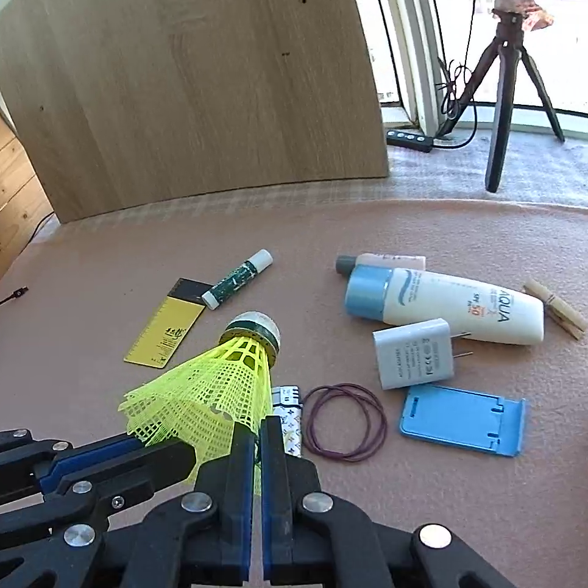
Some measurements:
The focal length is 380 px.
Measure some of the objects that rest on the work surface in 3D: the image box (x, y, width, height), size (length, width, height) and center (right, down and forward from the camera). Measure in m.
1. white power adapter: [373, 318, 82, 72]; [0.048, 0.026, 0.035]; [0.076, 0.041, 0.224] m

